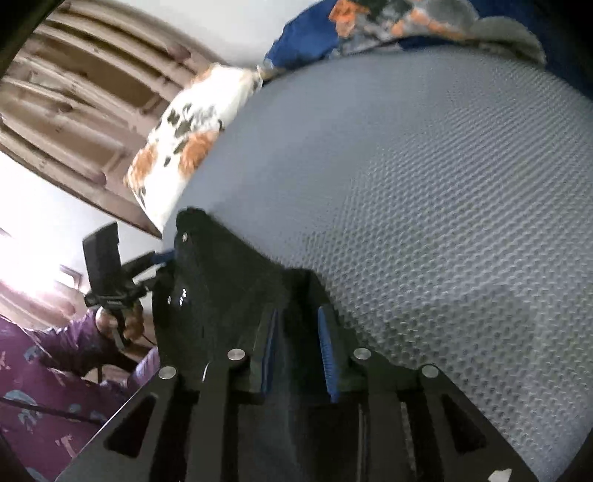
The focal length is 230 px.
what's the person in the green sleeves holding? the sleeves are purple; a black gripper-like device
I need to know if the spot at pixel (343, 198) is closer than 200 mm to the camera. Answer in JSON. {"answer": true}
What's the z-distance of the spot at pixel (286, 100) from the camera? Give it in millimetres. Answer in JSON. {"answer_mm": 350}
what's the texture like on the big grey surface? small raised bumps in a grid
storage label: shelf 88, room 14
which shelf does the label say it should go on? it should go on shelf 88.
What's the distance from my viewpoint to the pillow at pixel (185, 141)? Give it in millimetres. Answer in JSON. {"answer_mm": 596}
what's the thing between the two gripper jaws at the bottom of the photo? it's a piece of black fabric.
